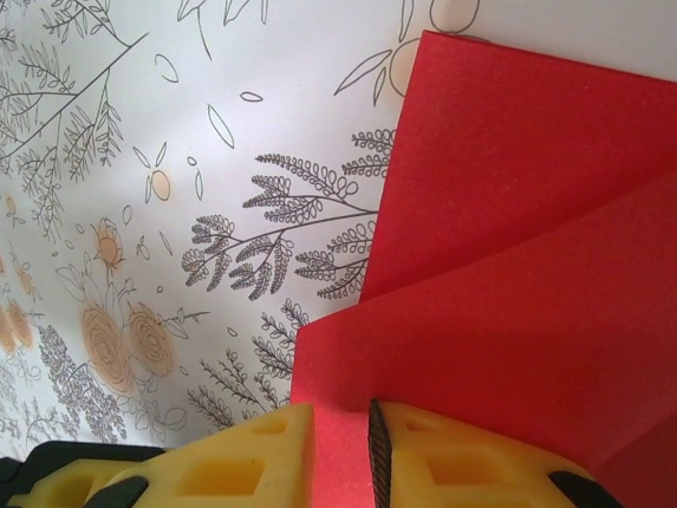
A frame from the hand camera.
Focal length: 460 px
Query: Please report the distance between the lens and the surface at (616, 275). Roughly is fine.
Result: About 6 cm.
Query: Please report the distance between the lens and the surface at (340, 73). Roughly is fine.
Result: About 9 cm.
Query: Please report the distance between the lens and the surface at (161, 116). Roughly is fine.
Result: About 13 cm.
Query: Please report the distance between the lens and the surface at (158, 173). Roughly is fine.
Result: About 14 cm.
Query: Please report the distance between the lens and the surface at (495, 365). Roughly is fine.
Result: About 8 cm.
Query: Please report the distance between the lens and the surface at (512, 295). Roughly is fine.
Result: About 7 cm.
